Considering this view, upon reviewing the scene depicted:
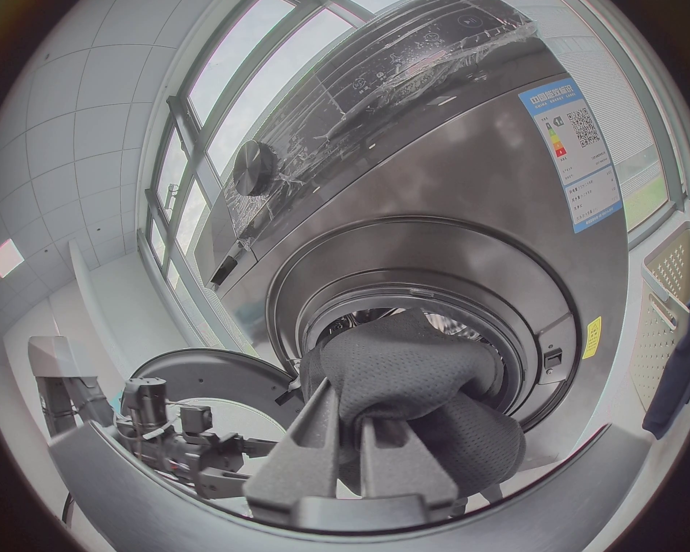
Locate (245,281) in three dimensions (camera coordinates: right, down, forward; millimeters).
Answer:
(-152, 8, 268)

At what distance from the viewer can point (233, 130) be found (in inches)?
40.15

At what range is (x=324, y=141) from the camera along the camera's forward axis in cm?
12.9

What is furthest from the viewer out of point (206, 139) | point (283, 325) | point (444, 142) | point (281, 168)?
point (206, 139)

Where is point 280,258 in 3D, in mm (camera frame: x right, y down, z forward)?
(-76, -21, 216)

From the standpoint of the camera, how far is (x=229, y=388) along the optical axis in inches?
10.29

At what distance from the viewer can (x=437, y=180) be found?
0.118 metres

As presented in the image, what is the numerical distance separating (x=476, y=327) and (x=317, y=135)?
0.720 ft

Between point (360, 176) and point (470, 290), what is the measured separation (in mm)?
136

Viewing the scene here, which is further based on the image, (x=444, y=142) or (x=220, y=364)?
(x=220, y=364)

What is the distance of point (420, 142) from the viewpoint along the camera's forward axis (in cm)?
11.0

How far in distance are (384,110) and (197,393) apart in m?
0.445

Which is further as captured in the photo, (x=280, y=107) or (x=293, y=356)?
(x=293, y=356)

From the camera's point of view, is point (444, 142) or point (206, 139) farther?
point (206, 139)

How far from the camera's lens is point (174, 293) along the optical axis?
2695 mm

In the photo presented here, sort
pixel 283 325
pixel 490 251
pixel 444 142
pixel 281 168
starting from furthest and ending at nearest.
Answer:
pixel 283 325 > pixel 281 168 > pixel 490 251 > pixel 444 142

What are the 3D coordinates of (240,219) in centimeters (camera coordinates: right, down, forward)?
(-12.8, -7.0, 20.9)

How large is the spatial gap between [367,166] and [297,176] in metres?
0.063

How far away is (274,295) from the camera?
25.7 cm

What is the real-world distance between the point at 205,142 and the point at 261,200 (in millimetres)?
1743

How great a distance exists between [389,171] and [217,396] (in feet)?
1.318

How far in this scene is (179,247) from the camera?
2.066 m

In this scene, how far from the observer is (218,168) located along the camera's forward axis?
4.000 ft
